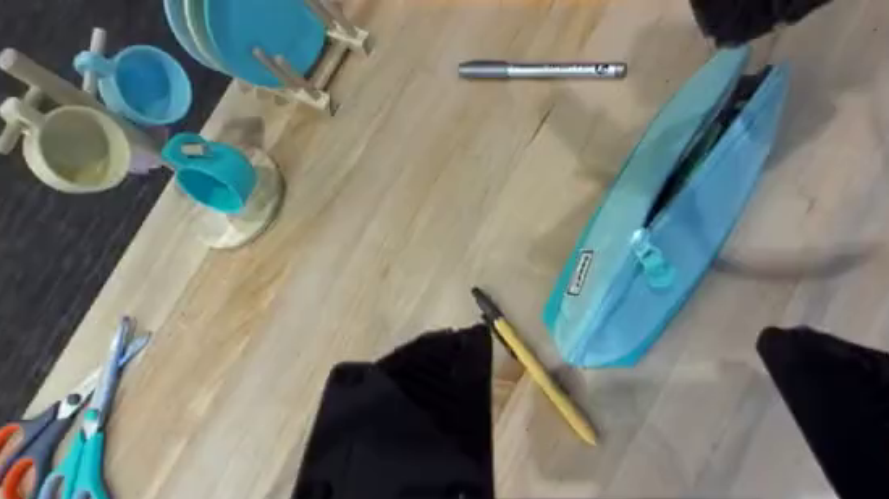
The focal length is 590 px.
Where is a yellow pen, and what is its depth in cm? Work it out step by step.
Location: (539, 370)
Edges: (472, 288), (595, 444)
Size in pixels = √((595 - 472)² + (444 - 288)²) = 199 px
True size ≈ 14.8 cm
Depth = focal length × true size / size in pixels = 590 × 14.8 / 199 = 43.9 cm
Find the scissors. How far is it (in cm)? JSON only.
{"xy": [71, 462], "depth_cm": 52.3}
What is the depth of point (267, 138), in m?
0.559
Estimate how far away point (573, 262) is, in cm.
41.8
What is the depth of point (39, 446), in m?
0.539
